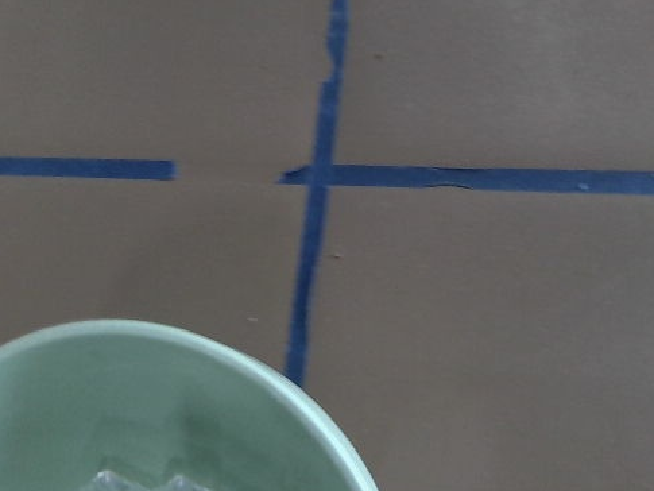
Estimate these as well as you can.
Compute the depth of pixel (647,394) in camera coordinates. 0.236 m
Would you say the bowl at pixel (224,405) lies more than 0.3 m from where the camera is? No
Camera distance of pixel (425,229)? 0.269 m
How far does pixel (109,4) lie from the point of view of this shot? 0.330 m
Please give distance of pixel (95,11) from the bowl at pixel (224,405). 0.235 m
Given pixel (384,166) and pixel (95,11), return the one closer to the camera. Pixel (384,166)
